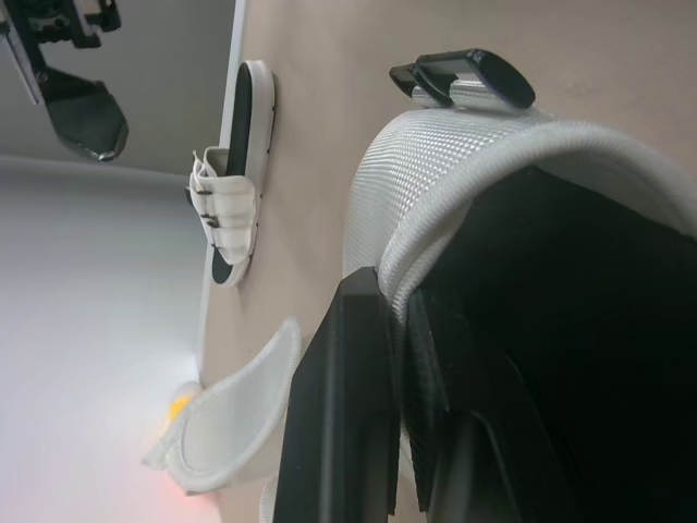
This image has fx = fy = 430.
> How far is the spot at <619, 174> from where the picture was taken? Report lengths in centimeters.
about 7.0 centimeters
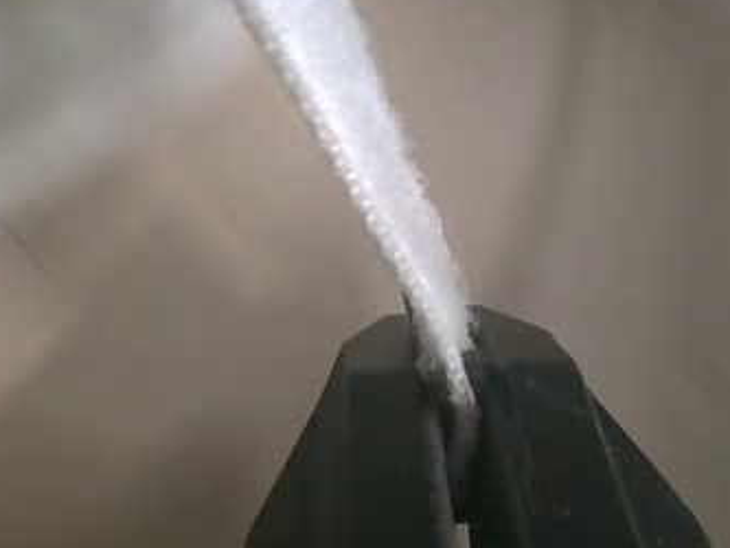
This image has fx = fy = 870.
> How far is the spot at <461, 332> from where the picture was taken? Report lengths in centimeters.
about 8.4 centimeters
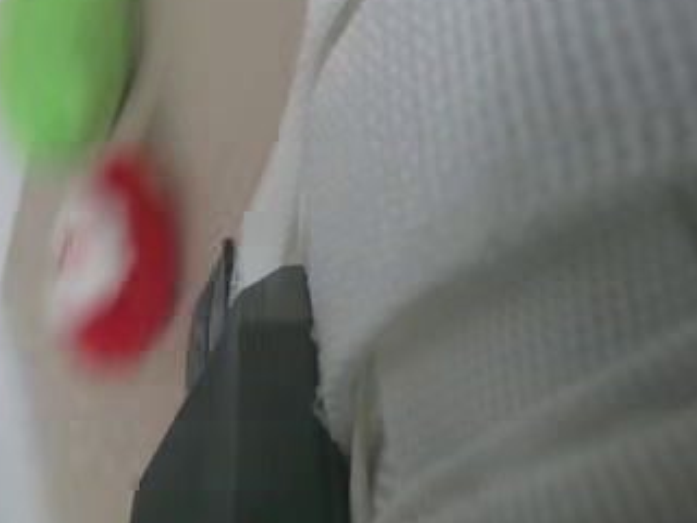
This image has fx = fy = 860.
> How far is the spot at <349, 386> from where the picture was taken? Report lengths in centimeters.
about 6.4 centimeters
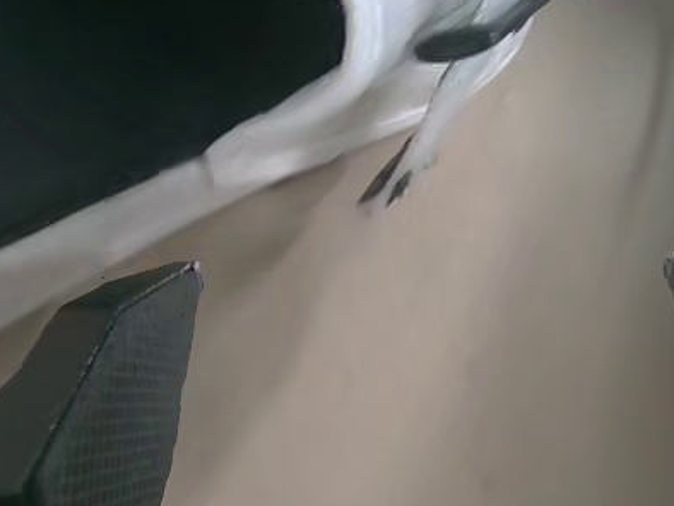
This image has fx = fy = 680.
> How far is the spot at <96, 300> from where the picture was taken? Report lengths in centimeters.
about 8.1 centimeters
